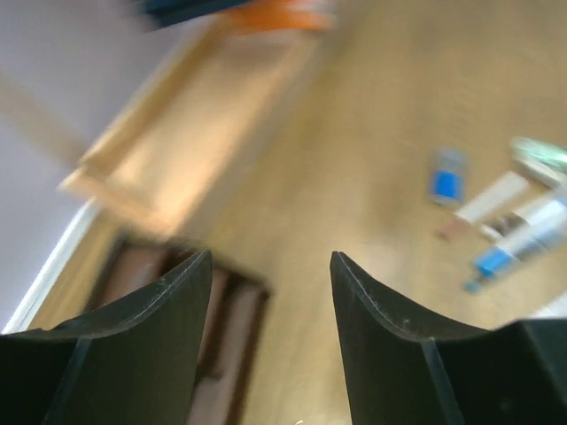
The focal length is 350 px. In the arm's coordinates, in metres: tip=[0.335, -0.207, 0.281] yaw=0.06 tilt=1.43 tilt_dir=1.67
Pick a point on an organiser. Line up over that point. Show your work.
Organiser: at (221, 328)
Spot straight below the gripper: (345, 359)
Offset right in the image ≈ -0.120 m
Offset up in the image ≈ 0.028 m
Image right, in the arm's axes = (cos(yaw), sin(yaw)) = (cos(0.06), sin(0.06)) = (0.998, 0.060)
Image up, in the arm's axes = (-sin(yaw), cos(yaw)) = (-0.060, 0.998)
Move = offset right * image right + offset up * image up = -0.120 * (0.998, 0.060) + 0.028 * (-0.060, 0.998) = (-0.121, 0.021) m
Goal = tip + move = (0.335, -0.207) + (-0.121, 0.021) = (0.214, -0.186) m
Length of the move = sqrt((-0.121)^2 + 0.021^2) = 0.123 m
Lined up before the move (within 0.02 m)? 0.123 >= 0.02, so no
